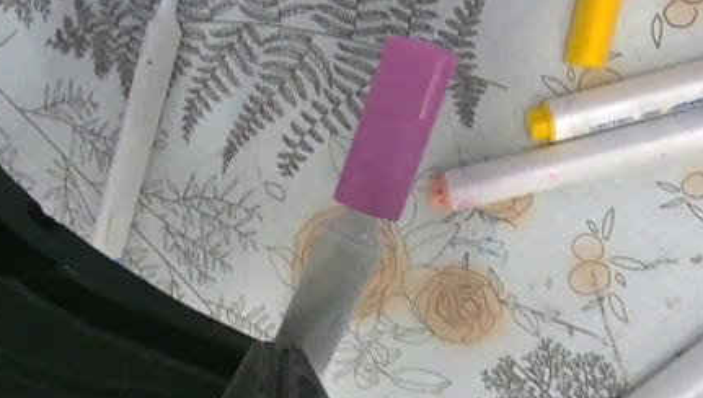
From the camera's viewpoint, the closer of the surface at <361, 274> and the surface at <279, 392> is the surface at <279, 392>.
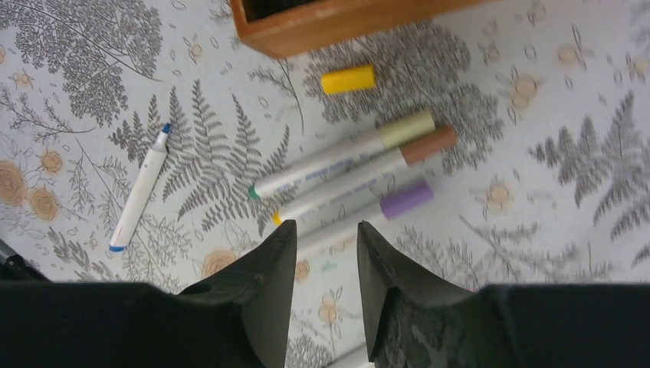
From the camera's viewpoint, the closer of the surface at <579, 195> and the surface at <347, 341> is the surface at <579, 195>.
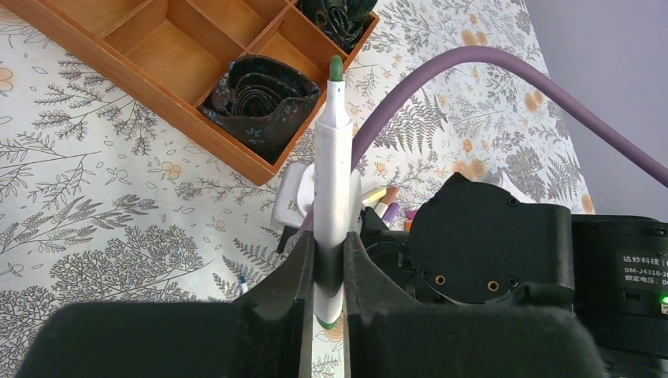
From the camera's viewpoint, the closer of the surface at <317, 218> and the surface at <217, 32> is the surface at <317, 218>.
